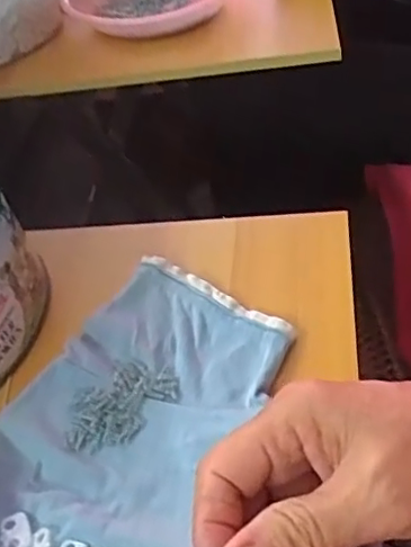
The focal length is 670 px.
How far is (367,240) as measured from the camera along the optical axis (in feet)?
2.878

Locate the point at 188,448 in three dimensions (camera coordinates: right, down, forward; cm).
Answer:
(-0.8, 8.5, 33.4)

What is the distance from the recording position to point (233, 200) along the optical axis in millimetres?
896

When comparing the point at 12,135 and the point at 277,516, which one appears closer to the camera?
the point at 277,516

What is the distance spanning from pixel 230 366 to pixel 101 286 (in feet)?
0.396

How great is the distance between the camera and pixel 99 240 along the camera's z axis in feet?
1.513

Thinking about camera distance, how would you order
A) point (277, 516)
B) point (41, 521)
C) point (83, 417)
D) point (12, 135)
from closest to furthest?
point (277, 516) → point (41, 521) → point (83, 417) → point (12, 135)

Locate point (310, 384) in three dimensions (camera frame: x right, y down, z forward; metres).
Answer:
(0.040, 0.043, 0.259)

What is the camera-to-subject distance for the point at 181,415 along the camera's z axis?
34.9 centimetres

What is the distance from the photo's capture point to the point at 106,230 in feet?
1.528

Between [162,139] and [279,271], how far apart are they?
47.2 centimetres

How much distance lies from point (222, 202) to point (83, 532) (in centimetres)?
62.9

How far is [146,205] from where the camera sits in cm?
92.3

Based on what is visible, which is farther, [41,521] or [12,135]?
[12,135]

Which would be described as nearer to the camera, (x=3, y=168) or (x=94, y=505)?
(x=94, y=505)

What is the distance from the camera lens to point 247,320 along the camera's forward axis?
1.253 ft

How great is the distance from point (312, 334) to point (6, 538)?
18.1 cm

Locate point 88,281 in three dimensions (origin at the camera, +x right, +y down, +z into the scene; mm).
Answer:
(-76, 5, 446)

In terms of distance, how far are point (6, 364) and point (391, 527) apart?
23.9 cm

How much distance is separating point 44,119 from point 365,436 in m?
0.709

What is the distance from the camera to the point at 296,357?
0.366 meters

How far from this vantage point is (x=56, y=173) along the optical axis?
89.6cm

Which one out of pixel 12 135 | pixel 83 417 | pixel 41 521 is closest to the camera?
pixel 41 521
